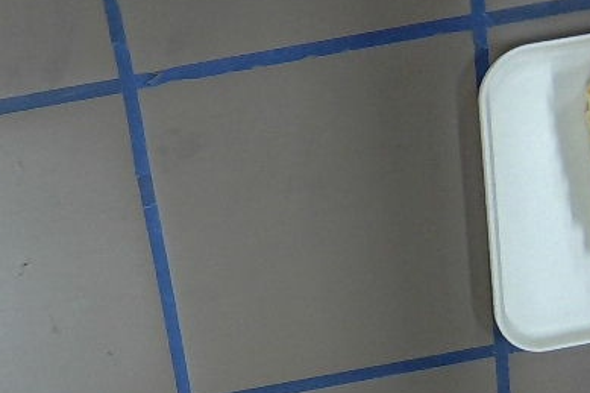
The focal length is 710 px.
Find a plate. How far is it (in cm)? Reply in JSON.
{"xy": [563, 292], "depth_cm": 51.8}
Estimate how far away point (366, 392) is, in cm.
53.1
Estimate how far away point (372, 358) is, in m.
0.53
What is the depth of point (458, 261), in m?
0.51
